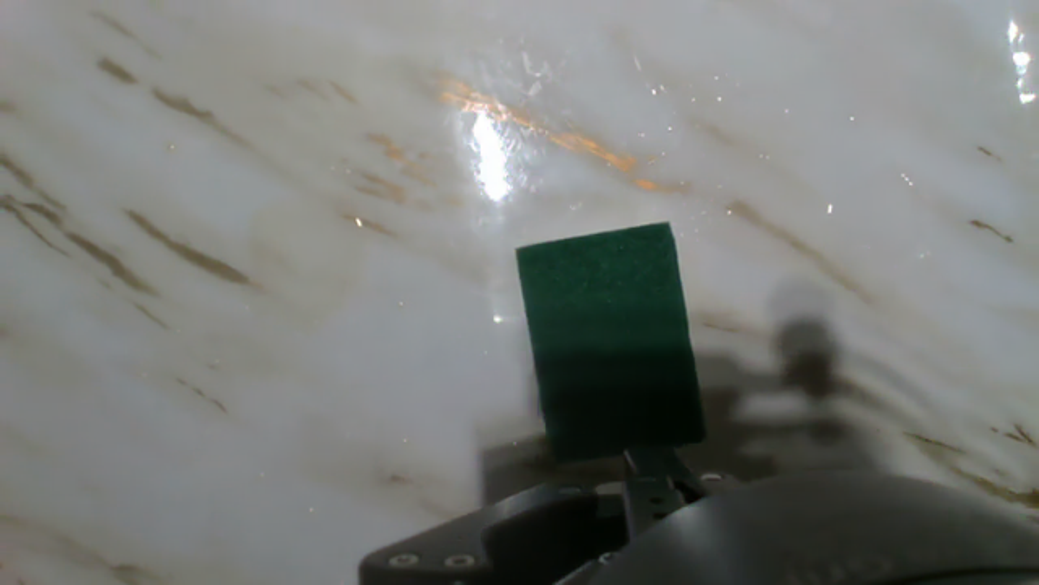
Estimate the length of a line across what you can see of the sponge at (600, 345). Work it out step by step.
Real span ≈ 6.8 cm
Endpoints: (534, 356), (686, 331)
Apparent span = √((686 − 534)² + (356 − 331)²) = 154 px
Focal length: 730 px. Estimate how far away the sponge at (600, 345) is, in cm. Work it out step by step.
Distance = focal length × real span / apparent span = 730 × 6.8 / 154 = 32.2 cm
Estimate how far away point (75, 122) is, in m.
0.351
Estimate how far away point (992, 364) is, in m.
0.354
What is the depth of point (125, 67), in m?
0.350
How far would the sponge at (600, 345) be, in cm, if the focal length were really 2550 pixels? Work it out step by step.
Distance = focal length × real span / apparent span = 2550 × 6.8 / 154 = 112.6 cm
